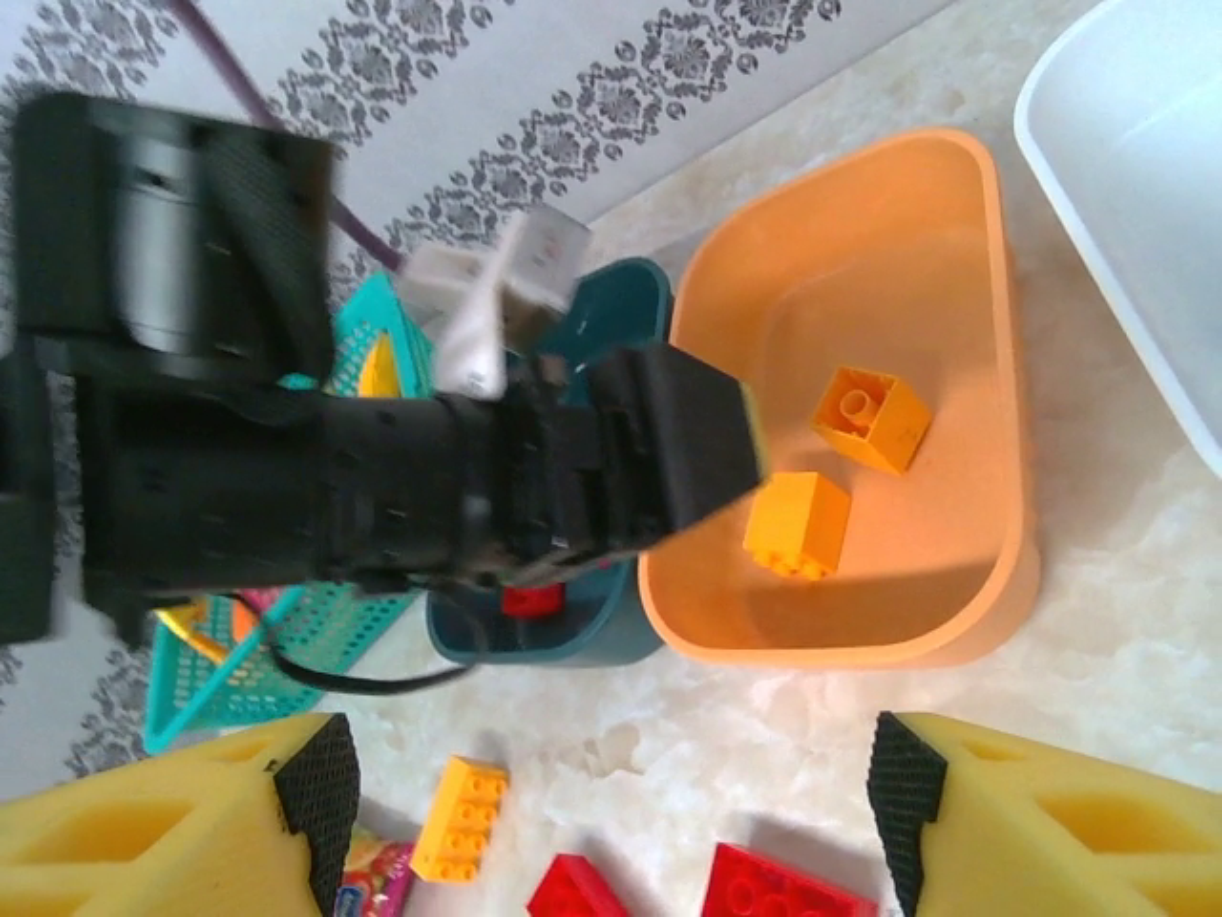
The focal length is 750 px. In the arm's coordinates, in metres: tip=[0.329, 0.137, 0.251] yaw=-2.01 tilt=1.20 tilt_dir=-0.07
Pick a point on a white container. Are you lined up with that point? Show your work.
White container: at (1117, 115)
Spot straight below the gripper: (1110, 886)
Error right in the image ≈ 0.107 m
Error up in the image ≈ 0.280 m
Image right, in the arm's axes = (cos(yaw), sin(yaw)) = (cos(-2.01), sin(-2.01)) = (-0.425, -0.905)
Image up, in the arm's axes = (-sin(yaw), cos(yaw)) = (0.905, -0.425)
Move = error right * image right + error up * image up = 0.107 * (-0.425, -0.905) + 0.280 * (0.905, -0.425) = (0.208, -0.216) m
Goal = tip + move = (0.329, 0.137) + (0.208, -0.216) = (0.537, -0.079) m
Distance to move = sqrt(0.208^2 + (-0.216)^2) = 0.300 m
Lined up (within 0.02 m)? 0.300 >= 0.02, so no
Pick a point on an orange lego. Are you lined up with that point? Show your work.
Orange lego: at (871, 419)
Spot straight below the gripper: (1110, 886)
Error right in the image ≈ -0.023 m
Error up in the image ≈ 0.177 m
Image right, in the arm's axes = (cos(yaw), sin(yaw)) = (cos(-2.01), sin(-2.01)) = (-0.425, -0.905)
Image up, in the arm's axes = (-sin(yaw), cos(yaw)) = (0.905, -0.425)
Move = error right * image right + error up * image up = -0.023 * (-0.425, -0.905) + 0.177 * (0.905, -0.425) = (0.170, -0.054) m
Goal = tip + move = (0.329, 0.137) + (0.170, -0.054) = (0.499, 0.083) m
Distance to move = sqrt(0.170^2 + (-0.054)^2) = 0.178 m
Lined up (within 0.02 m)? 0.178 >= 0.02, so no
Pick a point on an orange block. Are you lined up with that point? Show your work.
Orange block: at (799, 511)
Spot straight below the gripper: (1110, 886)
Error right in the image ≈ -0.066 m
Error up in the image ≈ 0.150 m
Image right, in the arm's axes = (cos(yaw), sin(yaw)) = (cos(-2.01), sin(-2.01)) = (-0.425, -0.905)
Image up, in the arm's axes = (-sin(yaw), cos(yaw)) = (0.905, -0.425)
Move = error right * image right + error up * image up = -0.066 * (-0.425, -0.905) + 0.150 * (0.905, -0.425) = (0.164, -0.004) m
Goal = tip + move = (0.329, 0.137) + (0.164, -0.004) = (0.493, 0.133) m
Distance to move = sqrt(0.164^2 + (-0.004)^2) = 0.164 m
Lined up (within 0.02 m)? 0.164 >= 0.02, so no
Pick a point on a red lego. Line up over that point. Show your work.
Red lego: at (749, 883)
Spot straight below the gripper: (1110, 886)
Error right in the image ≈ -0.123 m
Error up in the image ≈ 0.008 m
Image right, in the arm's axes = (cos(yaw), sin(yaw)) = (cos(-2.01), sin(-2.01)) = (-0.425, -0.905)
Image up, in the arm's axes = (-sin(yaw), cos(yaw)) = (0.905, -0.425)
Move = error right * image right + error up * image up = -0.123 * (-0.425, -0.905) + 0.008 * (0.905, -0.425) = (0.060, 0.108) m
Goal = tip + move = (0.329, 0.137) + (0.060, 0.108) = (0.389, 0.245) m
Distance to move = sqrt(0.060^2 + 0.108^2) = 0.124 m
Lined up before the move (within 0.02 m)? 0.124 >= 0.02, so no
